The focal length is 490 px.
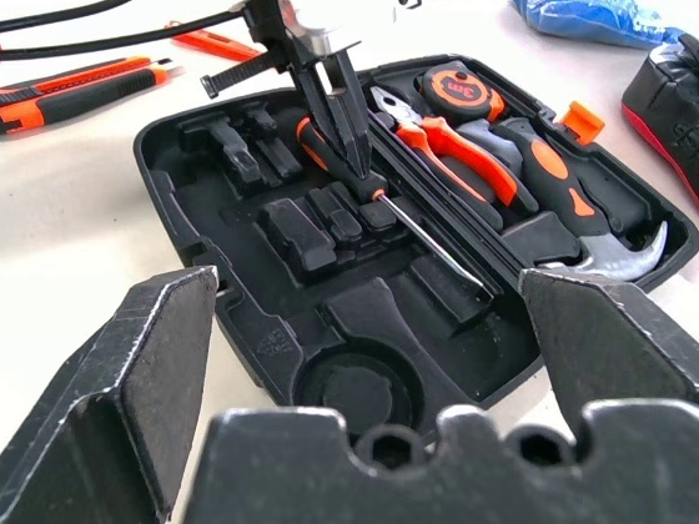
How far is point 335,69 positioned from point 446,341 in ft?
0.513

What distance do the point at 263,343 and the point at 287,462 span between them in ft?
0.579

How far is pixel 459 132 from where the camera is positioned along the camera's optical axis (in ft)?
1.126

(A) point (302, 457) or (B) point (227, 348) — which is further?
(B) point (227, 348)

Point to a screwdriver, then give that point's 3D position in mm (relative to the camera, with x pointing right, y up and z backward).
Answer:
(358, 181), at (5, 47, -291)

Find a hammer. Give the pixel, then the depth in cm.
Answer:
(592,240), 29.2 cm

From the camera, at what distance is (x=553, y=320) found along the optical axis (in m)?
0.090

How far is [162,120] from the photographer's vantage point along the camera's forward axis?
0.293 metres

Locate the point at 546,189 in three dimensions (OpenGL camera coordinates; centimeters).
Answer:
(12.4, 4.6, -31.6)

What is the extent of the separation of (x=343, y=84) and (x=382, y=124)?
0.053 metres

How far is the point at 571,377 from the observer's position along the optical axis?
84 mm

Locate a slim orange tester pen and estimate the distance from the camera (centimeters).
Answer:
(212, 44), 38.7 centimeters

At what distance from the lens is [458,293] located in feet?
0.842

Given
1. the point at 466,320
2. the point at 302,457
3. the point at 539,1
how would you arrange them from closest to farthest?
the point at 302,457
the point at 466,320
the point at 539,1

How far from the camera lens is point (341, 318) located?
0.230 meters

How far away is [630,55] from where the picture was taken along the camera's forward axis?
497 mm

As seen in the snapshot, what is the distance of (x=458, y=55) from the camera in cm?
41.2

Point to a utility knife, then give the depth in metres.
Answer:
(69, 89), 0.325 metres

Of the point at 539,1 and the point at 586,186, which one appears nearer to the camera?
the point at 586,186

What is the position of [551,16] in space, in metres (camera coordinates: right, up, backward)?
(0.186, 0.227, -0.464)

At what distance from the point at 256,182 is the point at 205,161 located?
0.135 ft
